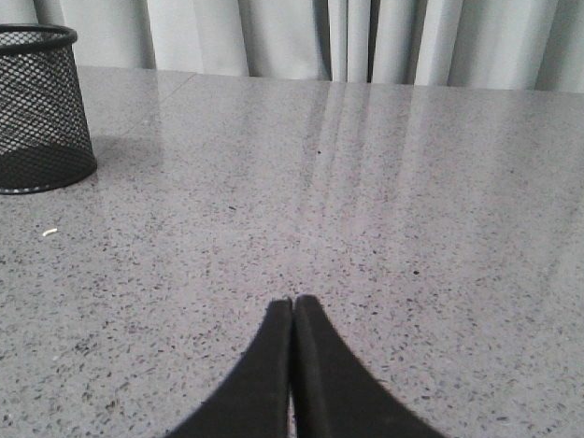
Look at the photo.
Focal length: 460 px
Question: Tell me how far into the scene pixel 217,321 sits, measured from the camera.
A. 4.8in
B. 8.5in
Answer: B.

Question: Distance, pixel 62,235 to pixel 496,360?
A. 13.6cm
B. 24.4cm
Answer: B.

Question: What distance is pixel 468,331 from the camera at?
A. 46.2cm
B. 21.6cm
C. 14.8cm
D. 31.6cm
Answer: B.

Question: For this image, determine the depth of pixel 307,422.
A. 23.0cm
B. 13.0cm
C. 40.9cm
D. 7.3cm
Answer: D.

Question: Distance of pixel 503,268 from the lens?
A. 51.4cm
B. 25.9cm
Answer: B.

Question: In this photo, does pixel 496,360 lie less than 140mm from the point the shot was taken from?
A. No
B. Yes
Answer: A.

